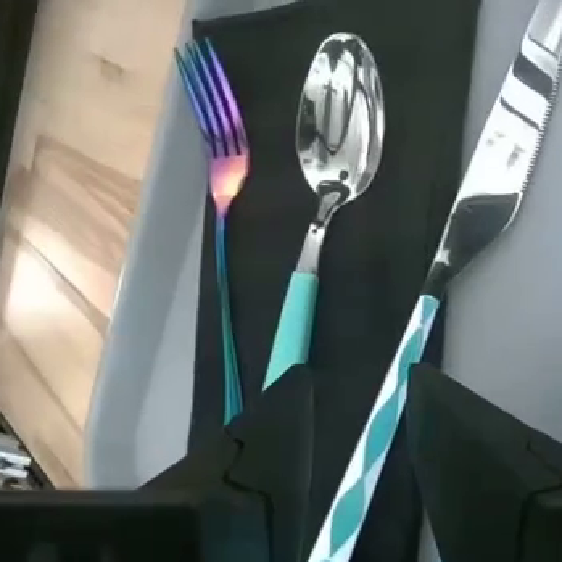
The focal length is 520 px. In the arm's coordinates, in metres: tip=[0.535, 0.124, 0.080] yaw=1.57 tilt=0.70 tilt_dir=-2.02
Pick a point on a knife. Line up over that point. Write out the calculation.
Knife: at (485, 211)
Spot straight below the gripper: (493, 331)
Error right in the picture ≈ -0.002 m
Error up in the picture ≈ 0.040 m
Picture right, in the arm's axes = (cos(yaw), sin(yaw)) = (cos(1.57), sin(1.57)) = (0.001, 1.000)
Picture up, in the arm's axes = (-sin(yaw), cos(yaw)) = (-1.000, 0.001)
Move = error right × picture right + error up × picture up = -0.002 × (0.001, 1.000) + 0.040 × (-1.000, 0.001) = (-0.040, -0.002) m
Target = tip + move = (0.535, 0.124) + (-0.040, -0.002) = (0.495, 0.122) m
Length of the move = √((-0.040)² + (-0.002)²) = 0.040 m
Lined up to begin with (within 0.02 m)? 0.040 ≥ 0.02, so no
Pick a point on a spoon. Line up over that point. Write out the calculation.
Spoon: at (316, 227)
Spot straight below the gripper: (493, 331)
Error right in the picture ≈ -0.064 m
Error up in the picture ≈ 0.036 m
Picture right, in the arm's axes = (cos(yaw), sin(yaw)) = (cos(1.57), sin(1.57)) = (0.001, 1.000)
Picture up, in the arm's axes = (-sin(yaw), cos(yaw)) = (-1.000, 0.001)
Move = error right × picture right + error up × picture up = -0.064 × (0.001, 1.000) + 0.036 × (-1.000, 0.001) = (-0.036, -0.064) m
Target = tip + move = (0.535, 0.124) + (-0.036, -0.064) = (0.499, 0.060) m
Length of the move = √((-0.036)² + (-0.064)²) = 0.073 m
Lined up to begin with (within 0.02 m)? 0.073 ≥ 0.02, so no
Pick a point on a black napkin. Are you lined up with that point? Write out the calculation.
Black napkin: at (413, 147)
Spot straight below the gripper: (493, 331)
Error right in the picture ≈ -0.025 m
Error up in the picture ≈ 0.063 m
Picture right, in the arm's axes = (cos(yaw), sin(yaw)) = (cos(1.57), sin(1.57)) = (0.001, 1.000)
Picture up, in the arm's axes = (-sin(yaw), cos(yaw)) = (-1.000, 0.001)
Move = error right × picture right + error up × picture up = -0.025 × (0.001, 1.000) + 0.063 × (-1.000, 0.001) = (-0.063, -0.025) m
Target = tip + move = (0.535, 0.124) + (-0.063, -0.025) = (0.472, 0.099) m
Length of the move = √((-0.063)² + (-0.025)²) = 0.068 m
Lined up (within 0.02 m)? 0.068 ≥ 0.02, so no
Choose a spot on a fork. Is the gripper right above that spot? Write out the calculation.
Fork: at (219, 179)
Spot straight below the gripper: (493, 331)
Error right in the picture ≈ -0.116 m
Error up in the picture ≈ 0.059 m
Picture right, in the arm's axes = (cos(yaw), sin(yaw)) = (cos(1.57), sin(1.57)) = (0.001, 1.000)
Picture up, in the arm's axes = (-sin(yaw), cos(yaw)) = (-1.000, 0.001)
Move = error right × picture right + error up × picture up = -0.116 × (0.001, 1.000) + 0.059 × (-1.000, 0.001) = (-0.059, -0.116) m
Target = tip + move = (0.535, 0.124) + (-0.059, -0.116) = (0.476, 0.008) m
Length of the move = √((-0.059)² + (-0.116)²) = 0.130 m
Lined up (within 0.02 m)? 0.130 ≥ 0.02, so no
